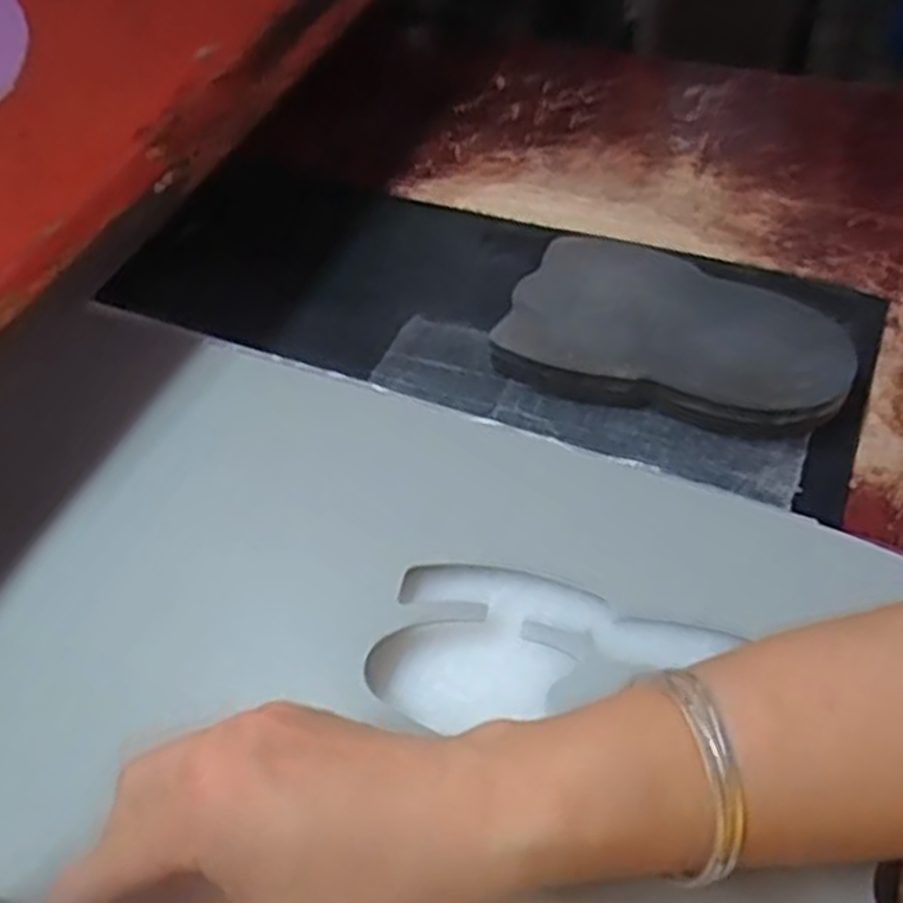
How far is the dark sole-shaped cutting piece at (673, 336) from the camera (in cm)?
52.8
